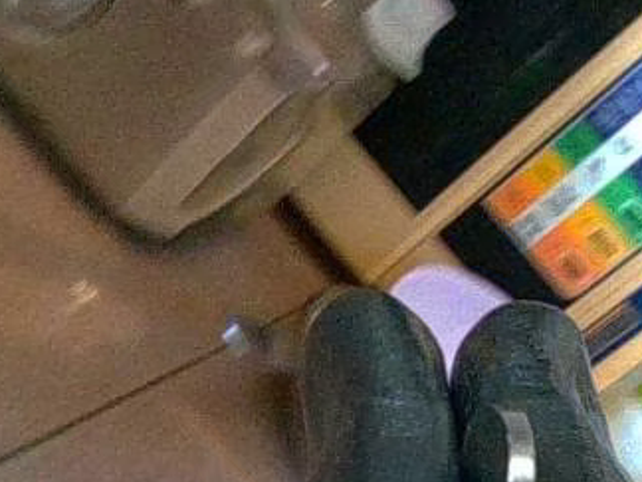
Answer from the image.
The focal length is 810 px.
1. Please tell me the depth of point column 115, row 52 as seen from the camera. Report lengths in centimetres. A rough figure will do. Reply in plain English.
Depth: 29 cm.
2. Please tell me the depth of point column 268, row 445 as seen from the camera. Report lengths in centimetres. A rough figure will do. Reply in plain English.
Depth: 29 cm.
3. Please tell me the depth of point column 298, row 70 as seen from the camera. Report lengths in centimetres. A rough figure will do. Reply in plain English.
Depth: 28 cm.
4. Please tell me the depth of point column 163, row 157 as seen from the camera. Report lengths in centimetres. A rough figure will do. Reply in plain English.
Depth: 29 cm.
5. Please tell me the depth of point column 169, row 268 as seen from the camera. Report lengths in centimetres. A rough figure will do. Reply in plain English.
Depth: 33 cm.
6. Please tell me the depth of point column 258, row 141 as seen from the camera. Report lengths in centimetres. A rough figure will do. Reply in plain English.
Depth: 30 cm.
